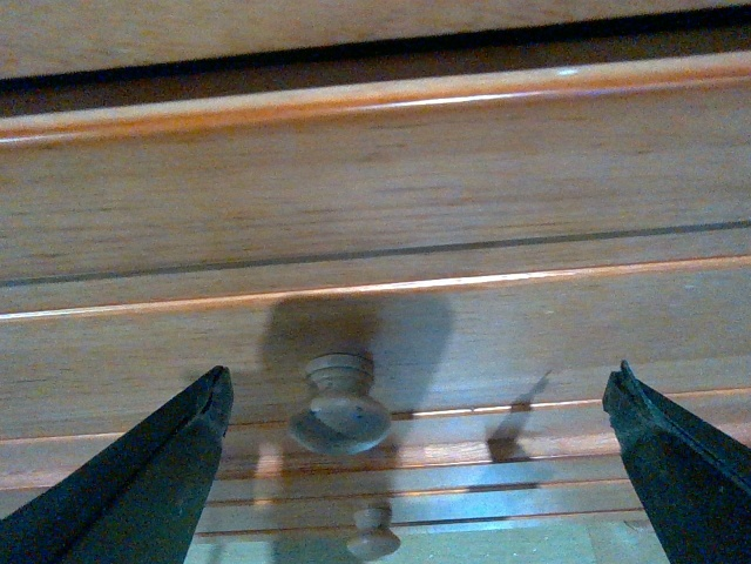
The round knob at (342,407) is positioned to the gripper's left.
